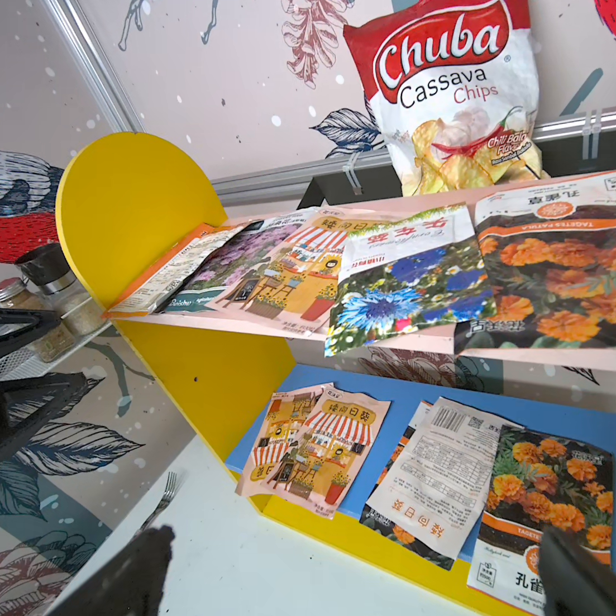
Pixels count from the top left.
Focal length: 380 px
Operator: In the end effector's frame, what displacement reaches the bag at [445, 63], in millimeters?
Robot: right 89 / up 141 / forward 369
